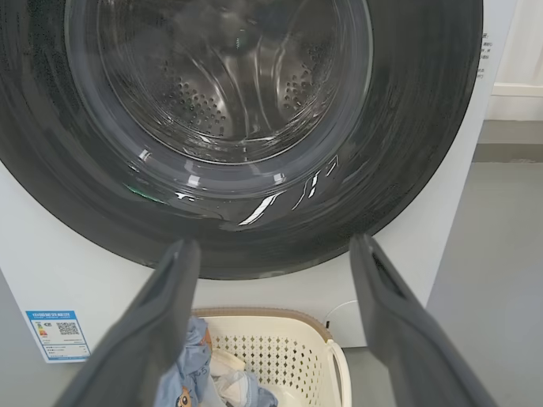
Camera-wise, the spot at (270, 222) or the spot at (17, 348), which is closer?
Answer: the spot at (270, 222)
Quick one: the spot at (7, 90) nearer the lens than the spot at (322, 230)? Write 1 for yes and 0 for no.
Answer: 1
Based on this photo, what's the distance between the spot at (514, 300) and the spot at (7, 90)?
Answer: about 861 millimeters
